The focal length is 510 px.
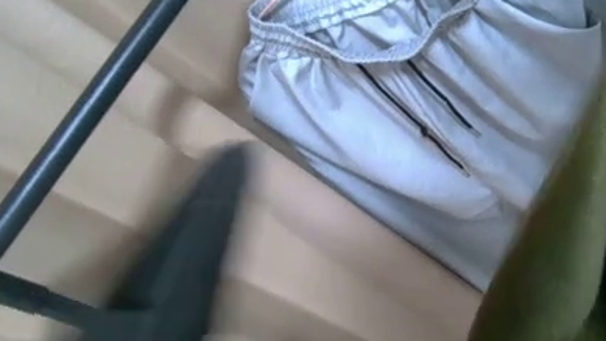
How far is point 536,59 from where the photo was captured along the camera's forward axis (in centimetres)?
51.3

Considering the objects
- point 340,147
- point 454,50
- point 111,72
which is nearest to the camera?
point 111,72

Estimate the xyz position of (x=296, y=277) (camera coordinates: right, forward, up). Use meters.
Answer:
(-0.009, 0.824, -0.172)

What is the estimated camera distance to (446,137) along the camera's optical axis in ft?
2.075

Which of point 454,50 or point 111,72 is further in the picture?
point 454,50

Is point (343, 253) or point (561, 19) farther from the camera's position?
point (343, 253)

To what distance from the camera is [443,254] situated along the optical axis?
0.869 metres

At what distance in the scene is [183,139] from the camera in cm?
59.8

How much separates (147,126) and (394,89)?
282 millimetres

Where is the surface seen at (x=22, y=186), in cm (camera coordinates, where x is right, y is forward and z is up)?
(-21.0, 40.9, -1.2)

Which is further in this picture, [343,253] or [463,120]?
[343,253]

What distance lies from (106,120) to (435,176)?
0.419 meters

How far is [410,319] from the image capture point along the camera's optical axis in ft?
3.266

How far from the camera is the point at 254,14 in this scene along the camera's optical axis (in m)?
0.564

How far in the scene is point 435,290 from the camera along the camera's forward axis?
88.2 cm

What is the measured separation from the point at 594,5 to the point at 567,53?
0.169ft

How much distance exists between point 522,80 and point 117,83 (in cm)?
40.5

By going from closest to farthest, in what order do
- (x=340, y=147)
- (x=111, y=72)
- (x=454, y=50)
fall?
1. (x=111, y=72)
2. (x=454, y=50)
3. (x=340, y=147)

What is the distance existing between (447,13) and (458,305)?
62.8 cm

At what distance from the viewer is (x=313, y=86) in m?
0.607

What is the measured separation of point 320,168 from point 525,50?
0.313 m

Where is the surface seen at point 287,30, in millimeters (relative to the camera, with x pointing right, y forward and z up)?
(-16, 558, 153)

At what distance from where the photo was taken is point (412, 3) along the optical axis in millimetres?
524
